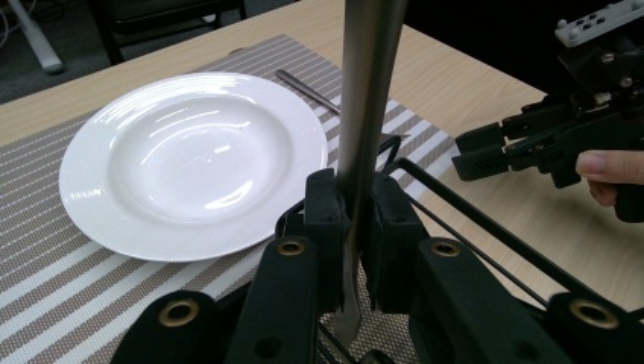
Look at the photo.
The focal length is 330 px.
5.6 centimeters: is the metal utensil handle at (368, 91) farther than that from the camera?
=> yes
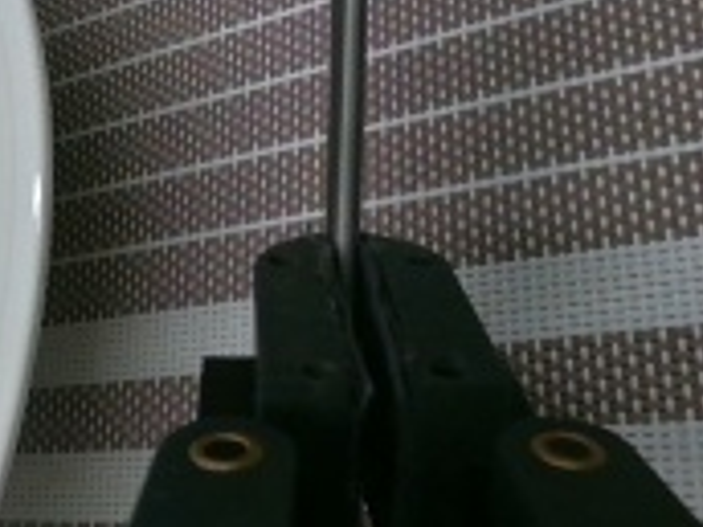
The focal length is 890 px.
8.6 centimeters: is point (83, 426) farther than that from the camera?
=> yes
